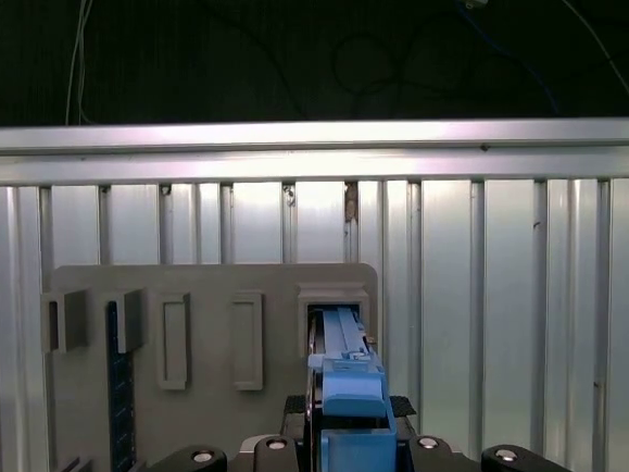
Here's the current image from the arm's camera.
The vector from the surface at (x=497, y=348) to the surface at (x=155, y=276) has a length of 222 millimeters.
The distance between the lens and the tray at (x=204, y=418) is 269 millimeters.
The scene depth at the surface at (x=537, y=442) is 273 millimeters.
A straight line from the tray at (x=204, y=418) to the surface at (x=537, y=442) would be 215 millimeters long.
The camera's distance to the surface at (x=340, y=75) is greater than its distance to the surface at (x=497, y=348) by 830 millimeters.
The scene depth at the surface at (x=615, y=388) is 272 millimeters.
